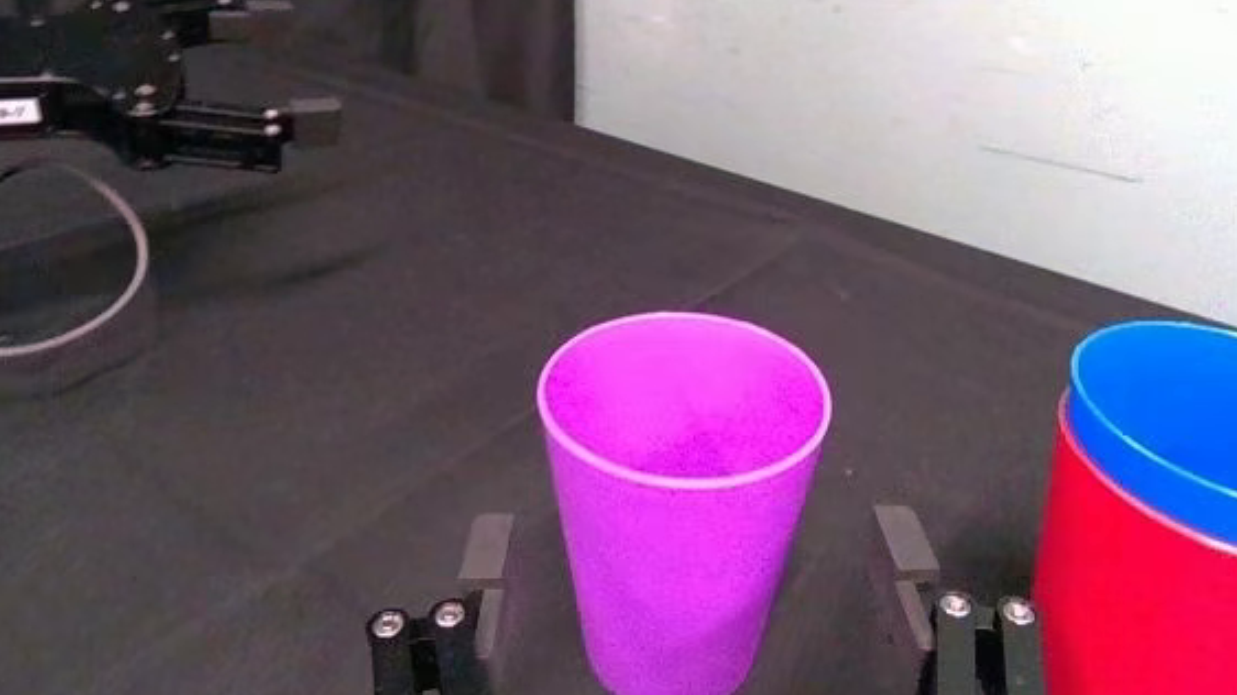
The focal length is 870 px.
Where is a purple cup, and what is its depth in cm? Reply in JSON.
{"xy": [685, 500], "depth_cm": 16.4}
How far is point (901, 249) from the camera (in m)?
0.440
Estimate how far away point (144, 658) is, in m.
0.221
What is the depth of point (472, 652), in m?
0.147
